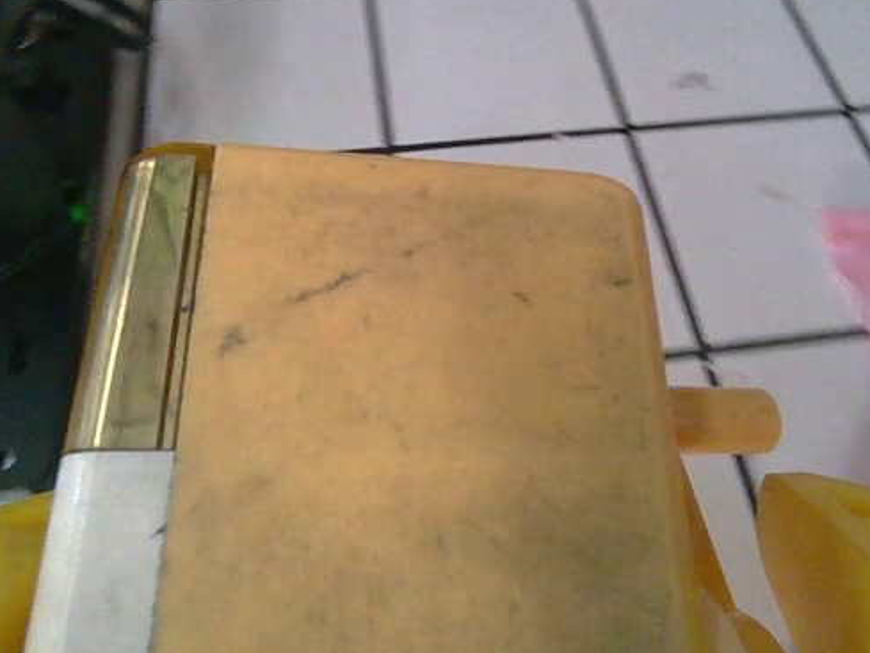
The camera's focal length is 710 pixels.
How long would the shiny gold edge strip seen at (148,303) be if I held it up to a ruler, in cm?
Estimated 3.3 centimetres.

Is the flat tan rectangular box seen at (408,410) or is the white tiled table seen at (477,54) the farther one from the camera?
It's the white tiled table.

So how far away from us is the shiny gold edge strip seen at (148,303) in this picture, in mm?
Maybe 71 millimetres.

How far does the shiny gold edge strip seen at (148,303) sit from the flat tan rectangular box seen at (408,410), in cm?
It's about 2.9 centimetres.

